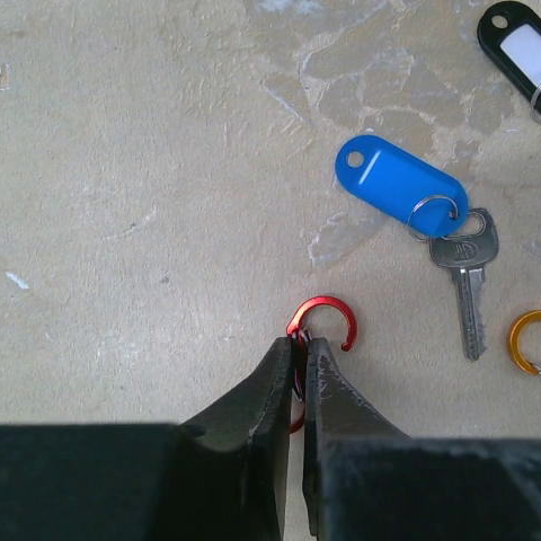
Query: Ranking the objects by how close they appear to the image's bottom edge, closest first, does the blue-tagged key at [427, 200] rank above the black white-labelled plastic tag at [520, 44]?
Result: yes
Query: If the image were flipped only top to bottom, which side of the blue-tagged key at [427, 200] would the black white-labelled plastic tag at [520, 44] be on, left or right?
Result: right
Query: If the photo were cut along a vertical line running between the black white-labelled plastic tag at [520, 44] and the blue-tagged key at [427, 200], which piece would hold the black white-labelled plastic tag at [520, 44], the right or left one?
Result: right
